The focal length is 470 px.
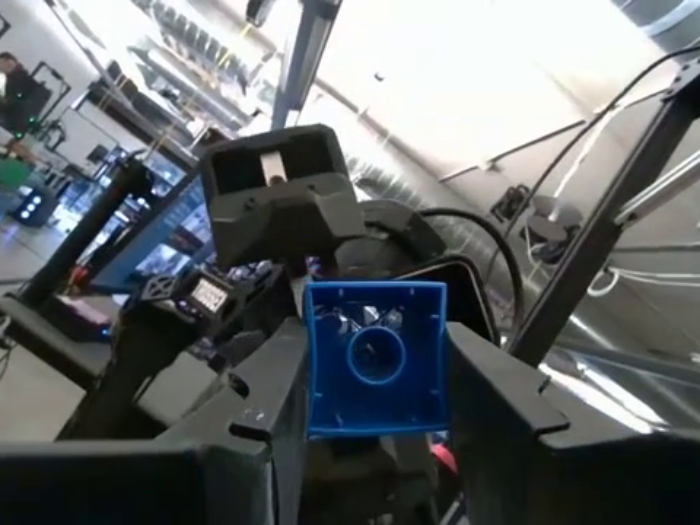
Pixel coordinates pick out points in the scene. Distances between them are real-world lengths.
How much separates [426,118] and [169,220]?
3.191 m

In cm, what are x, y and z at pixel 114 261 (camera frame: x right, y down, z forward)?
(-51.0, -0.2, 99.3)

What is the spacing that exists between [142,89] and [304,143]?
504.8 cm

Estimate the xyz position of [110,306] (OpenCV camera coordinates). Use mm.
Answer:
(-592, 110, 1129)

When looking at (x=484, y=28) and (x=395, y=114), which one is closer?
(x=484, y=28)

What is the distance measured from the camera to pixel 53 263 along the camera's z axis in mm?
1002

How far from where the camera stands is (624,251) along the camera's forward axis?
12.076 ft

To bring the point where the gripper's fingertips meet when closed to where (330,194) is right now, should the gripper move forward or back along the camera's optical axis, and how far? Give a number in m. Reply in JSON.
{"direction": "forward", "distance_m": 0.076}

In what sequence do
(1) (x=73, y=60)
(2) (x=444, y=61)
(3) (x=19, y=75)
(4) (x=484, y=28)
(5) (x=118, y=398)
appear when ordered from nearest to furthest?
1. (5) (x=118, y=398)
2. (4) (x=484, y=28)
3. (2) (x=444, y=61)
4. (3) (x=19, y=75)
5. (1) (x=73, y=60)

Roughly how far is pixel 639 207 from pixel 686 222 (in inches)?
119.71

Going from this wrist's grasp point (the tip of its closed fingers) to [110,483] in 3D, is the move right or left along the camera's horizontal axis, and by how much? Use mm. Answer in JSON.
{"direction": "left", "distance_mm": 23}

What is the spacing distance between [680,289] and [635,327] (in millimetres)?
777

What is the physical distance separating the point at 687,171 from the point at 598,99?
2.545 metres

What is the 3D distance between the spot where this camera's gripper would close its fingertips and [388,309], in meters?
0.010

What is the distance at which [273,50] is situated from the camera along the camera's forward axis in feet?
13.358

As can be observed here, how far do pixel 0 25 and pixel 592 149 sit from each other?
4.626m

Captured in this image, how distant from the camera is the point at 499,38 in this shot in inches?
110.35

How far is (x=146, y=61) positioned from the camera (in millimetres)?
4482

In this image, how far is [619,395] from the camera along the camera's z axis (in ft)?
14.867

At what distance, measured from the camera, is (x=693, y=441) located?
0.038 meters

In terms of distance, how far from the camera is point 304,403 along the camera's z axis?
89 mm

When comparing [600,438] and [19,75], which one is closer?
[600,438]

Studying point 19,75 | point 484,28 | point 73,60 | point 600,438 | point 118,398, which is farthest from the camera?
point 73,60

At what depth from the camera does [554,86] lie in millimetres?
2847

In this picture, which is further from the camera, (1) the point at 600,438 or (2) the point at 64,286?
(2) the point at 64,286

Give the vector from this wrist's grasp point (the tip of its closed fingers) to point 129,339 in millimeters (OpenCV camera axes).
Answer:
(-244, 63, 388)

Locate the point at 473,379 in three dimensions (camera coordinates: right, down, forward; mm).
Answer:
(21, 20, 81)
